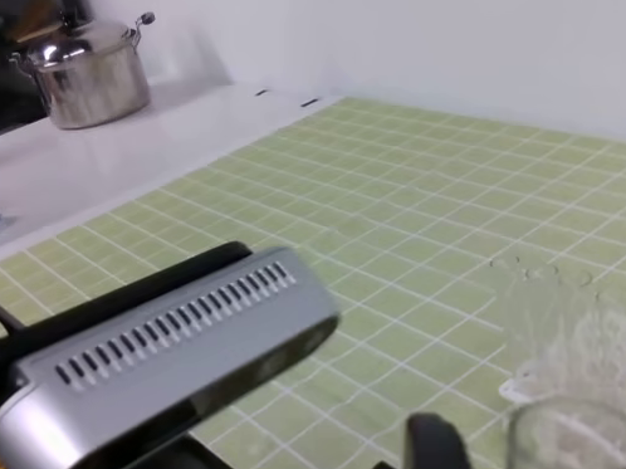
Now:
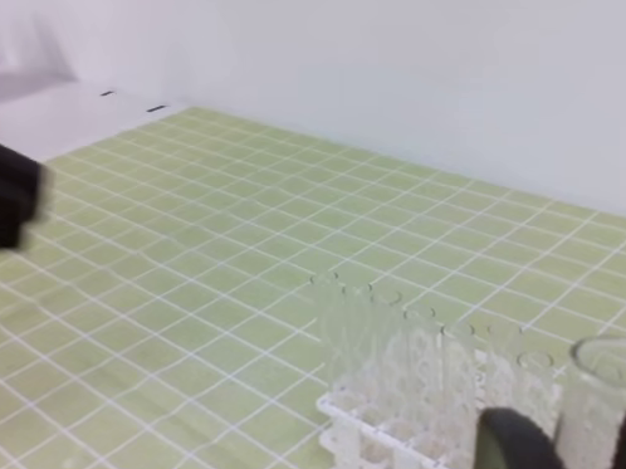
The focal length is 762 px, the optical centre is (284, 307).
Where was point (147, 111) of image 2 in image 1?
[301, 106]
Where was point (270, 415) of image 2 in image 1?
[447, 402]
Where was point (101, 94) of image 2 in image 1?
[256, 94]
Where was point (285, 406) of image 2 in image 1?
[462, 393]
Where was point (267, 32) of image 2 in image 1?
[420, 14]
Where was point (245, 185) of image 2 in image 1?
[404, 172]
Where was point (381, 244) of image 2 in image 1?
[553, 223]
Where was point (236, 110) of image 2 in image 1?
[390, 96]
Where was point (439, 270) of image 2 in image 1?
[619, 248]
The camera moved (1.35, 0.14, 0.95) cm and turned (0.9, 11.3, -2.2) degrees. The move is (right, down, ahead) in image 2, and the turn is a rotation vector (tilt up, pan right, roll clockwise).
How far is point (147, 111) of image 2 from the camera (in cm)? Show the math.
Same point in image 1: (301, 106)
Lens distortion: small
Without the rotation = (301, 106) rotated by (-0.9, -11.3, 2.2) degrees = (157, 114)
Shift in x = 157 - 147 = 10 px
Pixels from centre = 157 - 284 = -127 px
Depth = (focal length * move right - pixels from centre * move ahead) / shift = (762 * 1.35 - (-127) * 0.95) / 10 = (1028.7 - (-120.65)) / 10 = 1149.35 / 10 = 114.9 cm
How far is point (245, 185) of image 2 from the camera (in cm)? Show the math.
Same point in image 1: (404, 172)
Lens distortion: small
Without the rotation = (404, 172) rotated by (-0.9, -11.3, 2.2) degrees = (257, 188)
Shift in x = 257 - 245 = 12 px
Pixels from centre = 257 - 284 = -27 px
Depth = (focal length * move right - pixels from centre * move ahead) / shift = (762 * 1.35 - (-27) * 0.95) / 12 = (1028.7 - (-25.65)) / 12 = 1054.35 / 12 = 87.9 cm
